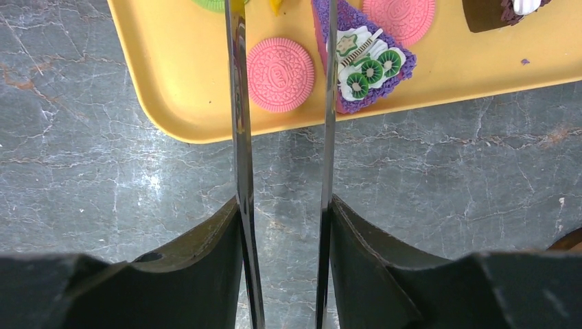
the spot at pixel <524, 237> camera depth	240 mm.
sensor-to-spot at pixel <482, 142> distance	212 mm.
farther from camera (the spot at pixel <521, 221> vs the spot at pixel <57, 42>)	The spot at pixel <521, 221>.
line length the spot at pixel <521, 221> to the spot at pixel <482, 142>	81 mm.
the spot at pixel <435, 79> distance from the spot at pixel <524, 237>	158 mm.
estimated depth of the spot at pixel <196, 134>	188 mm.
